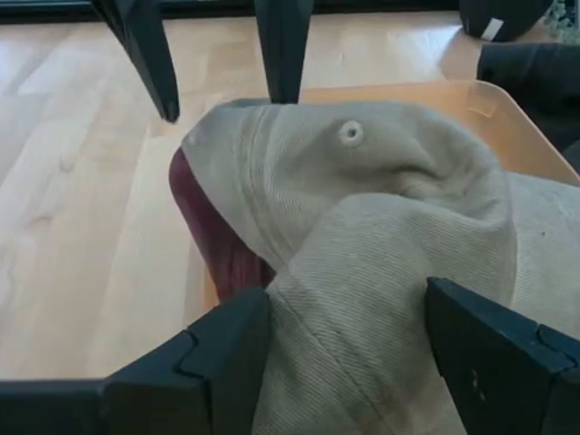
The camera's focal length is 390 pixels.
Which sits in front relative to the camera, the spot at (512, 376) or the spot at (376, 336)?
spot at (512, 376)
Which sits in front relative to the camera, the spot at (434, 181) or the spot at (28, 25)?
spot at (434, 181)
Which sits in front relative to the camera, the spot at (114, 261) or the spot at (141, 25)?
spot at (141, 25)
